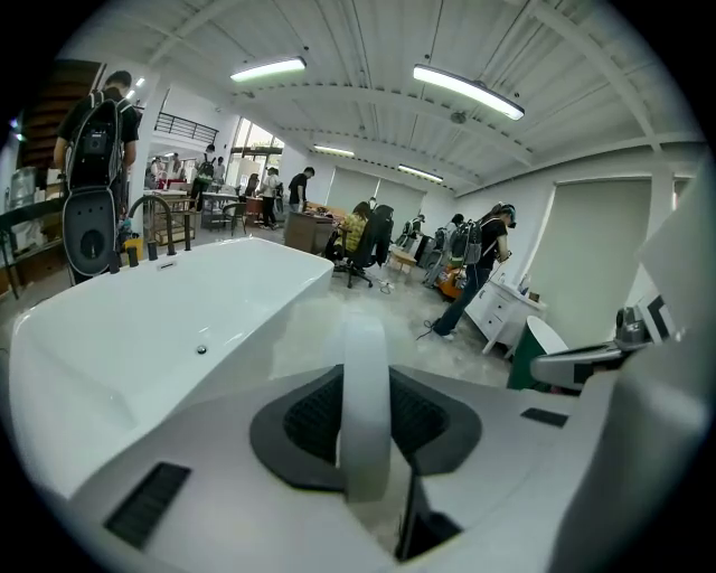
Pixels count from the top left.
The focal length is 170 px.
Which is at less depth: pixel [458, 234] or pixel [328, 181]?
Options: pixel [458, 234] | pixel [328, 181]
Answer:
pixel [458, 234]
depth of pixel [392, 155]
Options: 71 centimetres | 743 centimetres | 155 centimetres | 339 centimetres
Answer:
339 centimetres
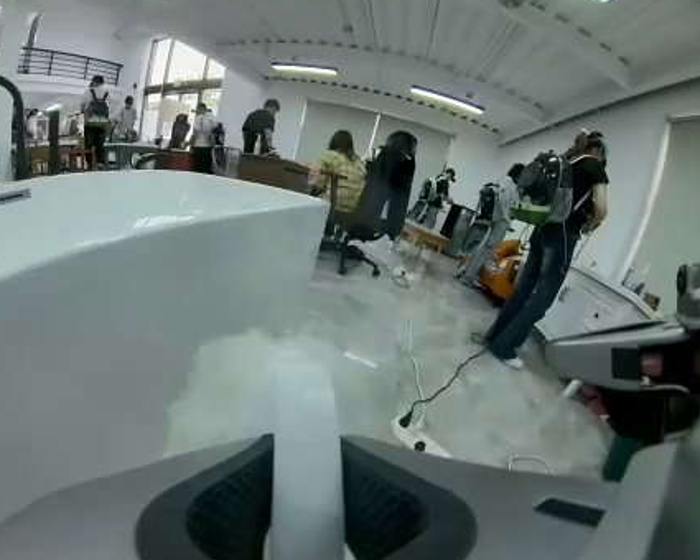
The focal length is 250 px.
Which is at less depth: pixel [386, 251] or pixel [389, 318]?
Options: pixel [386, 251] | pixel [389, 318]
Answer:
pixel [389, 318]
depth of pixel [137, 150]
Options: 126 centimetres | 34 centimetres | 65 centimetres | 243 centimetres
Answer:
243 centimetres
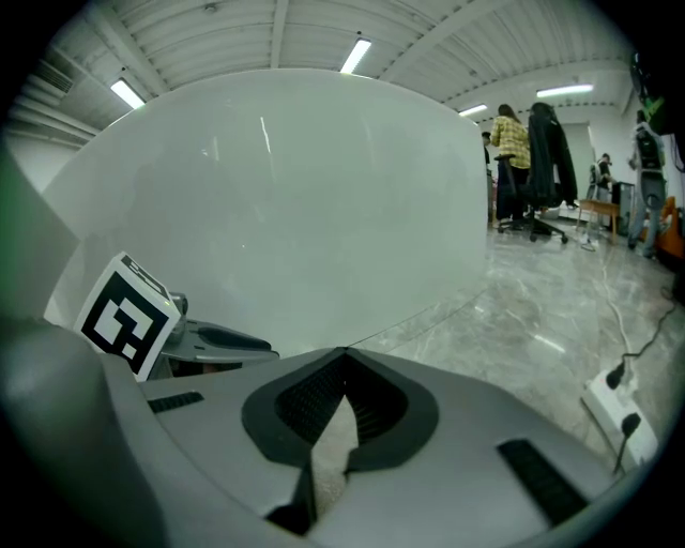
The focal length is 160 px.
Which is at less depth: pixel [458, 316] or the tub @ [299, 214]?
Options: the tub @ [299, 214] | pixel [458, 316]
Answer:
the tub @ [299, 214]
depth of pixel [333, 189]
Options: 45 centimetres | 25 centimetres
Answer:
25 centimetres
